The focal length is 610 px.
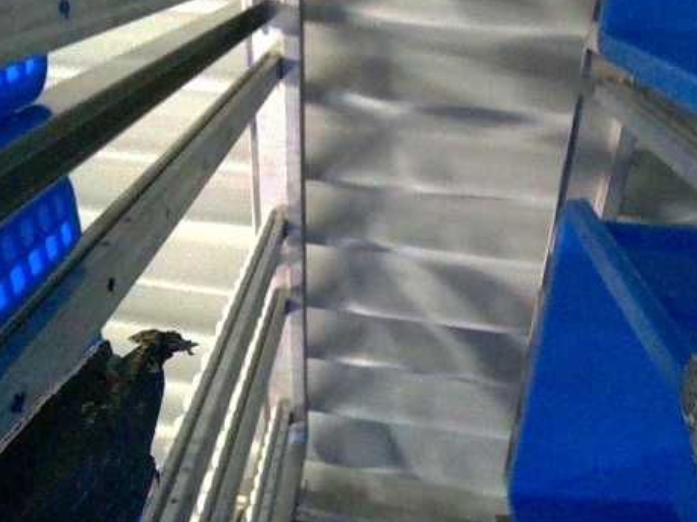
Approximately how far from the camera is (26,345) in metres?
0.32

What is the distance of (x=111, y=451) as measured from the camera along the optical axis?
82 millimetres

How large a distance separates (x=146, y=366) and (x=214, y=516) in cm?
75.9

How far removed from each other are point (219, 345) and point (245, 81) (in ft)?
1.20

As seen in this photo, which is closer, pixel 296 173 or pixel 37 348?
pixel 37 348

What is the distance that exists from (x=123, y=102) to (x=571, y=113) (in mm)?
773

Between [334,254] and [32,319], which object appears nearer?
[32,319]

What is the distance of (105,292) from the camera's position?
399 millimetres

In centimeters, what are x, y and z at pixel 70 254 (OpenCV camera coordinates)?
(-18.3, -0.5, 40.6)

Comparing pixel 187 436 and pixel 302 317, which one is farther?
pixel 302 317

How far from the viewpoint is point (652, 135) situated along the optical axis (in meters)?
0.70

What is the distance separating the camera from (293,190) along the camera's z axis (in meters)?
1.13

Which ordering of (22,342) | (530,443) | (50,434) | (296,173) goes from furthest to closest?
1. (296,173)
2. (530,443)
3. (22,342)
4. (50,434)

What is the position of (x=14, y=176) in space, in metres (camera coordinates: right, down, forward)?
(-0.187, -0.047, 0.342)

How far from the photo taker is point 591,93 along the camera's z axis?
0.94 meters

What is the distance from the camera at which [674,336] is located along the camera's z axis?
1.039ft

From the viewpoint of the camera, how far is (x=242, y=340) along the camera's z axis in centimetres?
86.2

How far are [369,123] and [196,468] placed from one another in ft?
2.22

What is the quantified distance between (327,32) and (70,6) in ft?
2.44

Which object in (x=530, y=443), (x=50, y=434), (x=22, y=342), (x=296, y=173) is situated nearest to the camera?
(x=50, y=434)

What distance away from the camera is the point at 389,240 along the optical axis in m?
1.20

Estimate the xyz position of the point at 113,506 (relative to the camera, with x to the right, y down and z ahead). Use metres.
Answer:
(-0.032, 0.034, 0.085)

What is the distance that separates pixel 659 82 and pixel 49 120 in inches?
14.48
